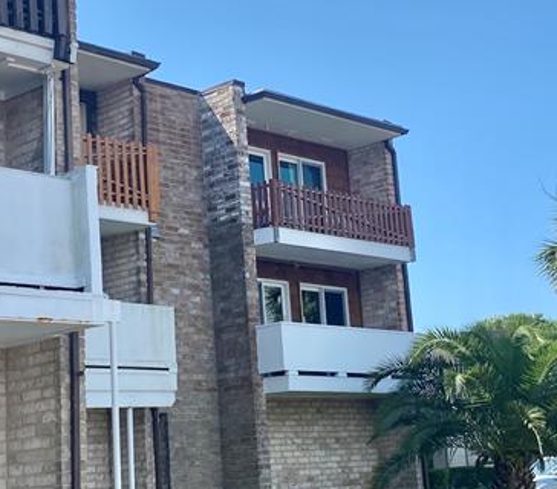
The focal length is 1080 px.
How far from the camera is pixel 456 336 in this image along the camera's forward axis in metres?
20.3

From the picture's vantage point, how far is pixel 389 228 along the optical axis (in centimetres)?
2526

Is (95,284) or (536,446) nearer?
(95,284)

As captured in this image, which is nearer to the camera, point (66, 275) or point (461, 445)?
point (66, 275)

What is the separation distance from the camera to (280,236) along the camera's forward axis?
22.2 m

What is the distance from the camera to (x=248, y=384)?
21.1m

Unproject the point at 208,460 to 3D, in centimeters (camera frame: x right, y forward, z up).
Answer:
(-134, 2083, -411)

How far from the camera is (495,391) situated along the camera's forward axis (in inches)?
760

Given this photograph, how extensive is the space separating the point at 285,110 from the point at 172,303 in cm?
523

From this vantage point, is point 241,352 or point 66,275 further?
point 241,352

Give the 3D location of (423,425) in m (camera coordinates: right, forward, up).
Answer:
(2.49, 19.73, -3.17)

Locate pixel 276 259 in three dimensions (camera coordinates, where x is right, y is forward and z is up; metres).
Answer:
(-0.07, 24.11, -0.31)

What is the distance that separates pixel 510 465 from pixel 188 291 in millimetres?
6619

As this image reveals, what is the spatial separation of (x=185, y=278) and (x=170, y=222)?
3.79 feet

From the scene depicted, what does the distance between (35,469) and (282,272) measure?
43.1 ft

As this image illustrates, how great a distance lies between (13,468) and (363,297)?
1521 centimetres

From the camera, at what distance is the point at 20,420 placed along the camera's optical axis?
1182 centimetres

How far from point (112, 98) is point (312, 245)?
526cm

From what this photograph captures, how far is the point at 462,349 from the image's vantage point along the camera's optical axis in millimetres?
19973

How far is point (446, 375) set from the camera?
65.9 ft

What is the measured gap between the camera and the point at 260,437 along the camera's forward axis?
67.6 feet
